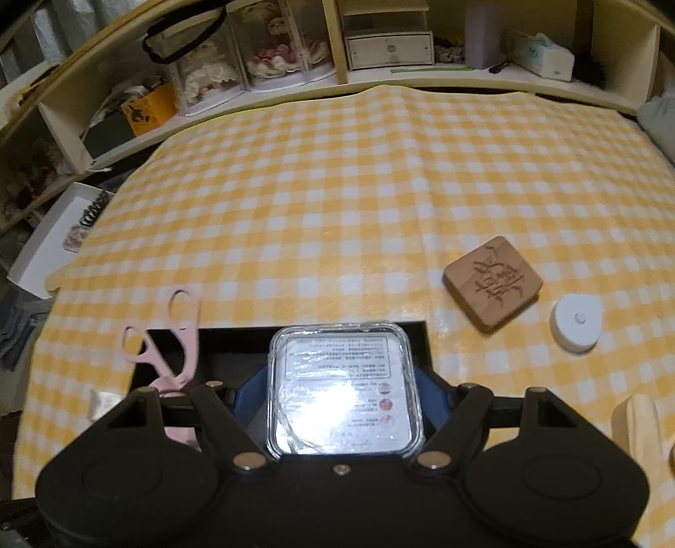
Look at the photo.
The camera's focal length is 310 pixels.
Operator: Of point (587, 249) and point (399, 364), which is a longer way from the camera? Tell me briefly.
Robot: Looks like point (587, 249).
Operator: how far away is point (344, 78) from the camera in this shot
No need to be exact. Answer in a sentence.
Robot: I'd estimate 45 centimeters.
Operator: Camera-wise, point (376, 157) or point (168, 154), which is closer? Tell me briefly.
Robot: point (376, 157)
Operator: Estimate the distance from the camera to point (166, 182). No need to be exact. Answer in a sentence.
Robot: It's roughly 40 centimeters from the lens.
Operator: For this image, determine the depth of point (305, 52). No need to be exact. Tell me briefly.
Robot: Around 46 centimeters.
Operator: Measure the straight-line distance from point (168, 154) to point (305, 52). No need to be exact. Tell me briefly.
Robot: Close to 31 centimeters.
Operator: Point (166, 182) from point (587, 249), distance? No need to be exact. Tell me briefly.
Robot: approx 56 centimeters
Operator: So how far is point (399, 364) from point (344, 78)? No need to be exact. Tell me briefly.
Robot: About 51 centimeters apart.
